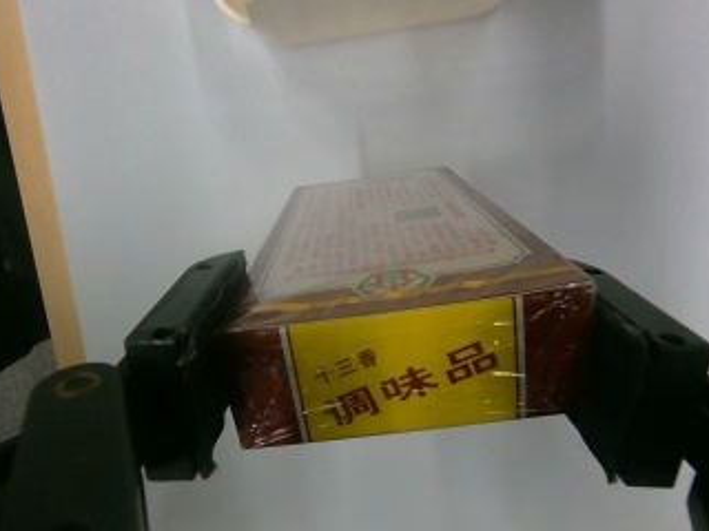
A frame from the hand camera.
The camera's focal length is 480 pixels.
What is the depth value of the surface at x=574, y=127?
About 24.7cm.

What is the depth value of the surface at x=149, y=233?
About 26.4cm.

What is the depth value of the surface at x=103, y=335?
About 27.5cm.

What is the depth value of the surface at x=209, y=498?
About 29.3cm.

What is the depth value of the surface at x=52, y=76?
About 25.0cm.

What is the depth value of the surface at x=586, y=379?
About 8.2cm.

